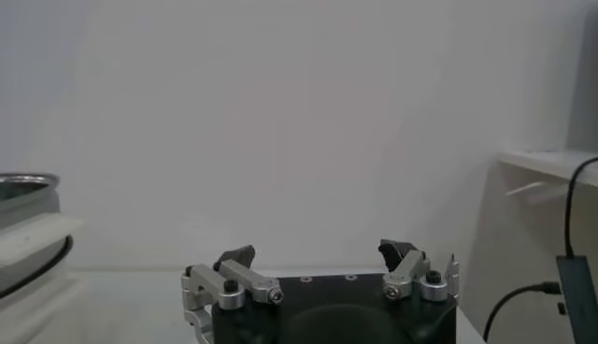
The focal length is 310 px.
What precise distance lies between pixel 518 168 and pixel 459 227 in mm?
139

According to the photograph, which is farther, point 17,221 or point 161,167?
point 161,167

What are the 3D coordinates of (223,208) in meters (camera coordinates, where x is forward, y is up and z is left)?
(0.556, -0.060, 0.141)

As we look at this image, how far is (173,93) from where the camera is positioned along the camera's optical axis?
515mm

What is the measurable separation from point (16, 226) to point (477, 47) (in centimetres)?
63.1

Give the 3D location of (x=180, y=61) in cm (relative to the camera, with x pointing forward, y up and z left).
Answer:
(50.6, 18.7, 20.0)

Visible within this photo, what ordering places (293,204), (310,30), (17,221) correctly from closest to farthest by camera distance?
1. (17,221)
2. (310,30)
3. (293,204)

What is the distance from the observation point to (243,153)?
0.536 meters

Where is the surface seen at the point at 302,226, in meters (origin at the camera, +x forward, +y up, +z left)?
(0.563, -0.092, 0.000)

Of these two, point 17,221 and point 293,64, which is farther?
point 293,64

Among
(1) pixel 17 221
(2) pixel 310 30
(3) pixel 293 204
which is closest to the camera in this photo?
(1) pixel 17 221

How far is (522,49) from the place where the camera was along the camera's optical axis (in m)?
0.500

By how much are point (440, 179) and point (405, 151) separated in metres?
0.081

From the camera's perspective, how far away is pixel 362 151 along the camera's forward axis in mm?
536

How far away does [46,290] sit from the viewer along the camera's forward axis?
0.910 feet

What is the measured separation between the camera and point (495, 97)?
1.693 feet

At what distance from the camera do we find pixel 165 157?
0.537 metres

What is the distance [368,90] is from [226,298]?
1.463 feet

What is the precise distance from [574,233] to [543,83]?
0.255 meters

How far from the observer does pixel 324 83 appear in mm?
512

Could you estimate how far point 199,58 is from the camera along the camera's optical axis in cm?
50.5

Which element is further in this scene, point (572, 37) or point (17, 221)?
point (572, 37)

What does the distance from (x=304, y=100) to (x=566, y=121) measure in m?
0.449
